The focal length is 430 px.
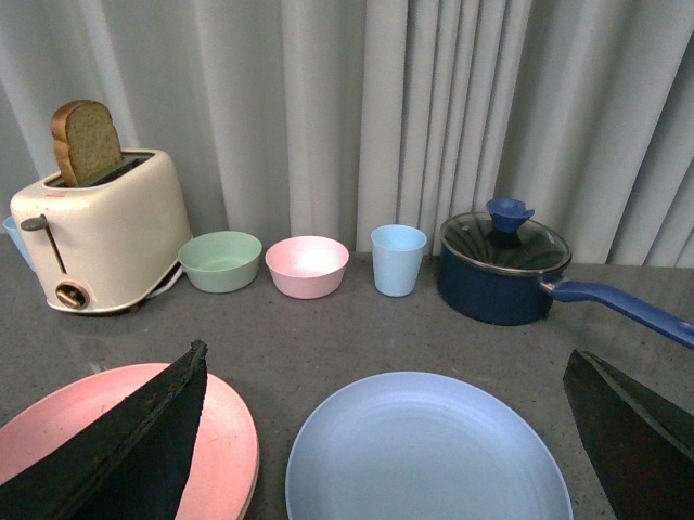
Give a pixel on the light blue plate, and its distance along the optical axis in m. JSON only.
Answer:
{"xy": [423, 449], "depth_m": 0.390}

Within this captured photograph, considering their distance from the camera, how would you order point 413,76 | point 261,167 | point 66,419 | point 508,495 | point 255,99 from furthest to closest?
point 261,167
point 255,99
point 413,76
point 66,419
point 508,495

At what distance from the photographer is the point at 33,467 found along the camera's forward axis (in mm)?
63

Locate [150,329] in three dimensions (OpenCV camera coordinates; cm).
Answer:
(-24.4, 8.0, 53.3)

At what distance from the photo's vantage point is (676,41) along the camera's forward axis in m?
0.52

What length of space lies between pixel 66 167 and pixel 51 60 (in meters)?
0.21

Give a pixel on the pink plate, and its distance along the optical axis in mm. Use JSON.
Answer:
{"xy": [229, 427], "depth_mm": 384}

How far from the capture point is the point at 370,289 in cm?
61.6

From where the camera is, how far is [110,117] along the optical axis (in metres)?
0.58

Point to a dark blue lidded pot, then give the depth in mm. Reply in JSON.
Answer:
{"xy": [501, 269], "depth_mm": 508}

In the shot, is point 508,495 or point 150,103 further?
point 150,103

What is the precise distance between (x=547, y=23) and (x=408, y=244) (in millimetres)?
335

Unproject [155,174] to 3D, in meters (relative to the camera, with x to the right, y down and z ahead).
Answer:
(-0.259, -0.122, 0.580)

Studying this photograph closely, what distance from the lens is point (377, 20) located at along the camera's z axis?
52.3cm

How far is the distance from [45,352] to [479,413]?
19.15 inches

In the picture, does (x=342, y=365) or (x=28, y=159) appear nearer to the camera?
(x=342, y=365)

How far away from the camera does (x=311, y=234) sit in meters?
0.69

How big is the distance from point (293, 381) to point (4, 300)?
427 mm

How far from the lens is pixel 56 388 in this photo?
0.45m

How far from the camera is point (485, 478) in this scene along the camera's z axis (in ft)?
1.20
